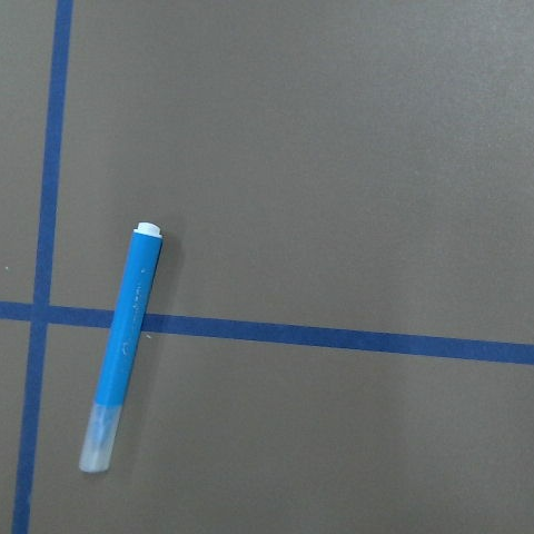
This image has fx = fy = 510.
### How long would the blue pen at pixel (147, 239) be if I held it up to a ruler? Measure in metres. Reply in plain English.
The longest visible dimension of the blue pen at pixel (147, 239) is 0.134 m.

### How wide is the blue pen at pixel (147, 239), for grasping purposes? Measure in metres. Reply in plain English.
The real-world width of the blue pen at pixel (147, 239) is close to 0.015 m.

